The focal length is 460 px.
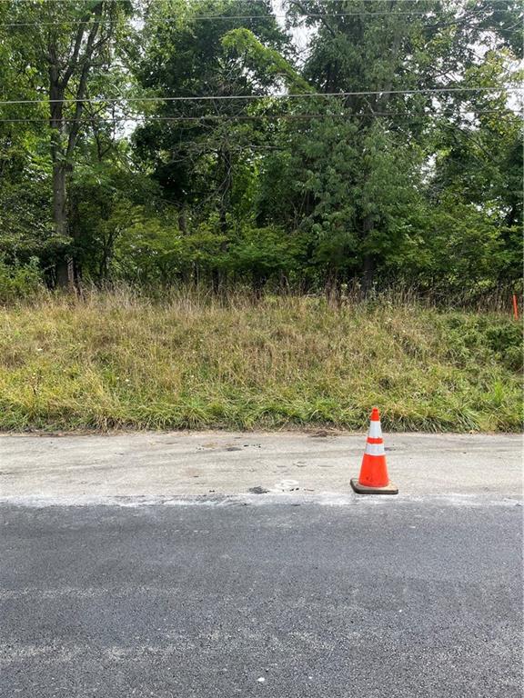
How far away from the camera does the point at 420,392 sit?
22.8 ft

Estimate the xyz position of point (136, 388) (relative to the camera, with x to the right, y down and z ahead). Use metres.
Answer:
(-1.89, 0.59, 6.96)

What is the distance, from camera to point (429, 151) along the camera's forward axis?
516 inches

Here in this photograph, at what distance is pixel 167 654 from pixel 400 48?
562 inches

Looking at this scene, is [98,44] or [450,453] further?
[98,44]

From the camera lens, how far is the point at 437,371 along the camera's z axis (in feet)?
25.1

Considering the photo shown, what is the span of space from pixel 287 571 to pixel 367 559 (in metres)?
0.50

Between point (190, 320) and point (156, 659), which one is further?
point (190, 320)

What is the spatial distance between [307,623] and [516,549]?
1511 mm

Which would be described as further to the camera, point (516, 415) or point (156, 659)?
point (516, 415)

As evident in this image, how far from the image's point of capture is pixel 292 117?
1245 centimetres

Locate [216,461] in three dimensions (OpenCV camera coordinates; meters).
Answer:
(-0.47, 1.16, 4.79)

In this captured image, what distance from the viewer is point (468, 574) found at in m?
2.65

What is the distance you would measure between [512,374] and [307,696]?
7.46 meters

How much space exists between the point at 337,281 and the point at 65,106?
1243 centimetres

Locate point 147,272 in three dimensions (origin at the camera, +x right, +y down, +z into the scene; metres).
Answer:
(-3.56, -2.40, 14.45)

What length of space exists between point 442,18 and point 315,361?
11.3 m

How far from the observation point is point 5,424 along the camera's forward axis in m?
6.07

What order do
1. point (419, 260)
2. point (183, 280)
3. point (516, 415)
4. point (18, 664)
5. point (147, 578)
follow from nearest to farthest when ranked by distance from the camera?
point (18, 664) → point (147, 578) → point (516, 415) → point (419, 260) → point (183, 280)

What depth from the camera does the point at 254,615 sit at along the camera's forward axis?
7.59ft

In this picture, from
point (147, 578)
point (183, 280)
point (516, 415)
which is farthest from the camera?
point (183, 280)

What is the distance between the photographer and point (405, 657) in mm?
2033

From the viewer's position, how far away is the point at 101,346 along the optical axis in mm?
8281
